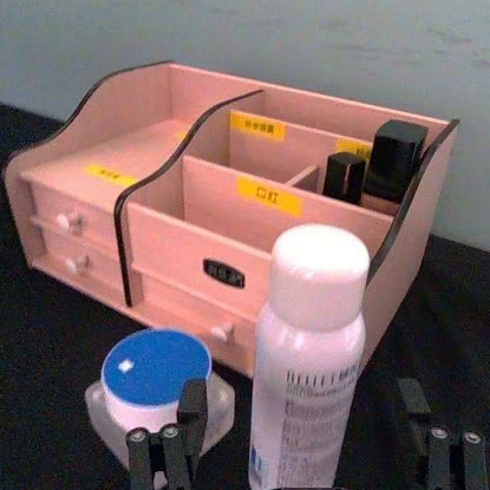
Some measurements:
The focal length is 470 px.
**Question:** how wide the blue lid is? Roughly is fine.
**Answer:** 5 centimeters

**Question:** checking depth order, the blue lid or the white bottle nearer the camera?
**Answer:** the white bottle

